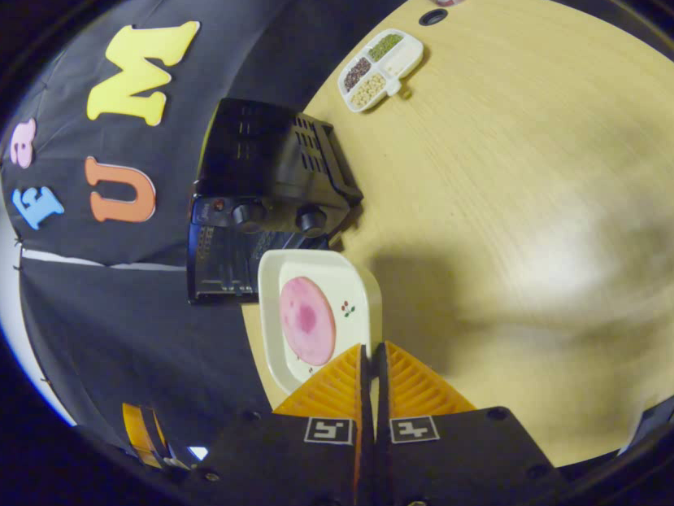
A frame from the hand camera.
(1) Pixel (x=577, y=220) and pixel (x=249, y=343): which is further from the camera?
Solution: pixel (x=249, y=343)
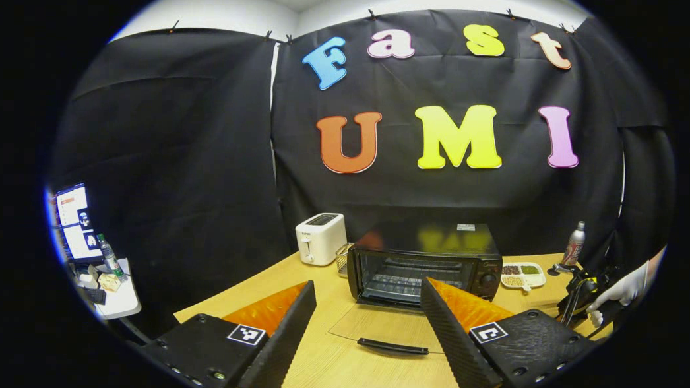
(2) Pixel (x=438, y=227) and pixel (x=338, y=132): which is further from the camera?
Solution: pixel (x=338, y=132)
